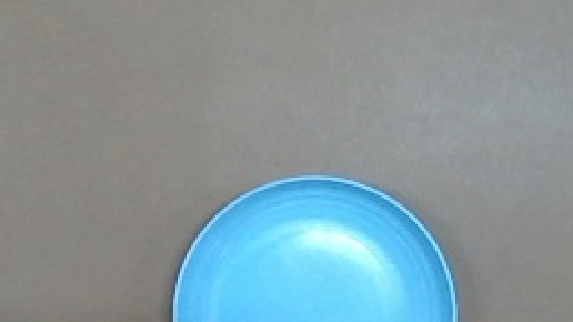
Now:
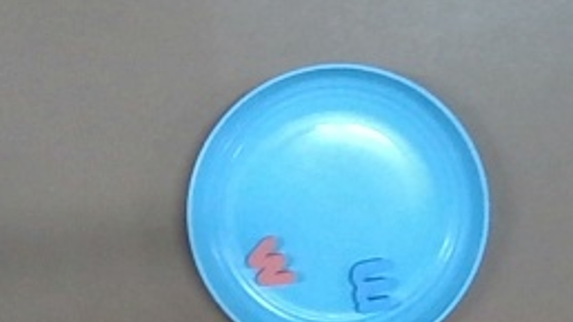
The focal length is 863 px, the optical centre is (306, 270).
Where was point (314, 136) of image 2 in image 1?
[296, 241]
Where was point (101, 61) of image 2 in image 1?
[106, 160]
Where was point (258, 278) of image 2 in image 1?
out of view
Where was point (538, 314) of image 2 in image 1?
out of view
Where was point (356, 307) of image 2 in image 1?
out of view
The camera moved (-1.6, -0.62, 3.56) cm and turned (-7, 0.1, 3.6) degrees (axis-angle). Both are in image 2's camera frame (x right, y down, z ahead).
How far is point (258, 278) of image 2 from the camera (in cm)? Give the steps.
In image 1: out of view, so can't triangulate
Estimated depth ≈ 58.9 cm
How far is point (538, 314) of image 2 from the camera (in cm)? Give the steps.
In image 1: out of view, so can't triangulate
Estimated depth ≈ 60.3 cm
